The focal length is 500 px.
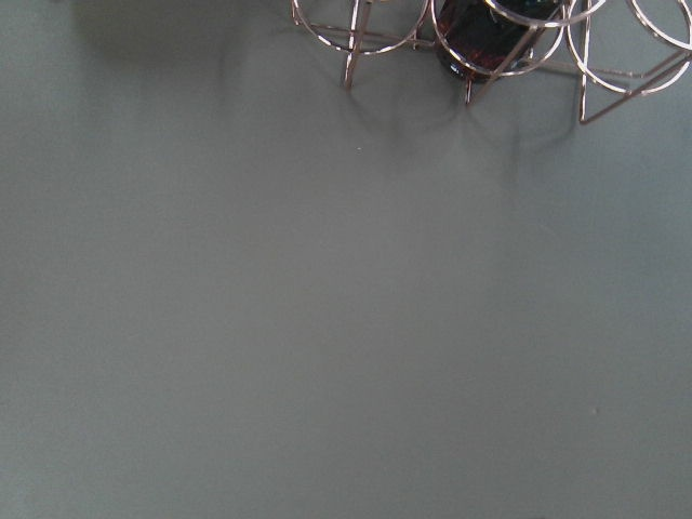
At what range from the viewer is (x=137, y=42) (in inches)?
14.39

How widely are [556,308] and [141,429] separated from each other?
314mm

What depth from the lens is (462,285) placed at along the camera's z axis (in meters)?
0.376

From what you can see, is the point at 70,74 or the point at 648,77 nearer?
the point at 70,74

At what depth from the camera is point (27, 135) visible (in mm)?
353

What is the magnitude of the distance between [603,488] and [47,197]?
458mm

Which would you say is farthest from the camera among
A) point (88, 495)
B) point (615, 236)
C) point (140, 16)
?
point (615, 236)

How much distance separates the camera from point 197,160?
0.363 metres

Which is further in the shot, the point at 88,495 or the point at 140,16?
the point at 140,16

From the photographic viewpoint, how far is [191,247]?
0.359 m

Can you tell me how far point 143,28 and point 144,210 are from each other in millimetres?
134

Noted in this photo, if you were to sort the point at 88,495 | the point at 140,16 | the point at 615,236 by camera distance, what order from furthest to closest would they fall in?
the point at 615,236 > the point at 140,16 > the point at 88,495

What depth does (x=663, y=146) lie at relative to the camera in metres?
0.400

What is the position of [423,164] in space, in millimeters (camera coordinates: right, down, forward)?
(58, -74, 380)

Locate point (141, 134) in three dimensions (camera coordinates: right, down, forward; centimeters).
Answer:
(-14.7, -9.2, 36.1)

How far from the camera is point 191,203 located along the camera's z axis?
36.1 cm

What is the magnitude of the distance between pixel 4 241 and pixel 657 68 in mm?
504

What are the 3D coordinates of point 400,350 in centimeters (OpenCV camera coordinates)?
(4.0, 6.5, 36.8)

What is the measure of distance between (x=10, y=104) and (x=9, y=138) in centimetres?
2.5

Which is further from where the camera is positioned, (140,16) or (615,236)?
(615,236)

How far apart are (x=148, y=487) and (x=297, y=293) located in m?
0.167

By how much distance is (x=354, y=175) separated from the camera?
1.227 feet

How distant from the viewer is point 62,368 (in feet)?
1.132
